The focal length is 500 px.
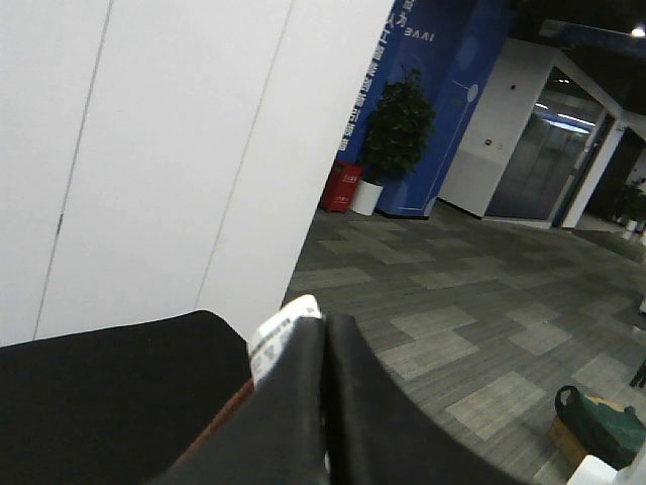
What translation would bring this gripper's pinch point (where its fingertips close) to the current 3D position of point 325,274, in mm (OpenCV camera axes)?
(35, 401, 3853)

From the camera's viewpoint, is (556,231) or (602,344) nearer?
(602,344)

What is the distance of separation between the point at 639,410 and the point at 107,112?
382.1cm

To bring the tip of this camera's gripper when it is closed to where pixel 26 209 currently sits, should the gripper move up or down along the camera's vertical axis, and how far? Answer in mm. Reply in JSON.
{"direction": "up", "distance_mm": 51}

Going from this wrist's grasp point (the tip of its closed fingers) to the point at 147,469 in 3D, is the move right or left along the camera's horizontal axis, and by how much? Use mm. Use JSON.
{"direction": "left", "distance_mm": 288}

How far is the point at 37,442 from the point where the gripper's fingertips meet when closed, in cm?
89.9

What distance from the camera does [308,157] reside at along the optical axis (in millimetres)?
1452

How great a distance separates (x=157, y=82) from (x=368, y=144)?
4889 millimetres

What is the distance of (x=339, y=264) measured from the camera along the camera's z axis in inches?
169.38

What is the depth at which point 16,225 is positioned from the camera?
0.943 metres

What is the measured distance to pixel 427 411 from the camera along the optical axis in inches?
103.02

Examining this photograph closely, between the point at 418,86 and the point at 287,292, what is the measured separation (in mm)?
3447

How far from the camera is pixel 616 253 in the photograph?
27.462 ft

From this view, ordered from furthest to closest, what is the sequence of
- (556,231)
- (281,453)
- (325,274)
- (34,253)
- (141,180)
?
(556,231), (325,274), (141,180), (34,253), (281,453)

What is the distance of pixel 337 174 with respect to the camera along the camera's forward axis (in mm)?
5725

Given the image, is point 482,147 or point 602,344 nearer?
point 602,344

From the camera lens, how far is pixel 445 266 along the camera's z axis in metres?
5.180

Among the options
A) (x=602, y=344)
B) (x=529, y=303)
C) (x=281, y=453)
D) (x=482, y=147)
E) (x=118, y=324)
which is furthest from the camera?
(x=482, y=147)

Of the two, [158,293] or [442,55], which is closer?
[158,293]

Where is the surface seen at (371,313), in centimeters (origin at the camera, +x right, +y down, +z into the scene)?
(36.3, 66.7, 355.1)

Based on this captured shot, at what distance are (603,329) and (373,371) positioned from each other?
18.251 feet

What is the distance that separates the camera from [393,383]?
8.6cm

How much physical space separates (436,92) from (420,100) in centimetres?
61.9

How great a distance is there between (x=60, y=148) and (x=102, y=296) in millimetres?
369

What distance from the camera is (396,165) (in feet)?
19.064

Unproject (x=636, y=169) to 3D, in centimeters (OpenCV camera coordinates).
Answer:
(502.6, -81.1, 801.8)

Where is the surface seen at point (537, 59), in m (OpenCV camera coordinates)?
(2.930, -2.179, 6.805)
